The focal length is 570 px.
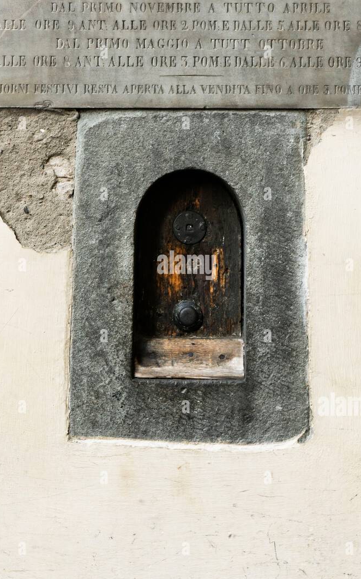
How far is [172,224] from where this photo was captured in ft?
10.5

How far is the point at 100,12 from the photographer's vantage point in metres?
3.03

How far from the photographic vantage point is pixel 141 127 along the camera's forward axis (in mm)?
3024

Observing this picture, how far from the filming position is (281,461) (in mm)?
2926

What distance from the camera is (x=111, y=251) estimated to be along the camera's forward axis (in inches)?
119

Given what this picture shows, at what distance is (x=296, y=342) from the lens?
297 cm

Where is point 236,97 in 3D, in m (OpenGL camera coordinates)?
(0.30, 1.01, -3.01)

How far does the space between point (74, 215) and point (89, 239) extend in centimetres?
15

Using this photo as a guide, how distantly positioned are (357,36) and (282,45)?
1.32 feet

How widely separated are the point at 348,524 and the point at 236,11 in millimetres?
2731

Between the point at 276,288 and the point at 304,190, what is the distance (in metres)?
0.54

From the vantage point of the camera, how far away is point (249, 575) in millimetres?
2887

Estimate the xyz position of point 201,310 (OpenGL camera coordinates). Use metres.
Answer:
(0.12, -0.12, -3.17)

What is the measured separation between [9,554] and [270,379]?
1.62m

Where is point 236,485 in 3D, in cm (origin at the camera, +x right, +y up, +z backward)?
(29, -101, -292)

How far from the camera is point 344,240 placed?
3.00 m

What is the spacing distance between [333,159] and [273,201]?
389 mm

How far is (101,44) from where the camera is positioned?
302cm
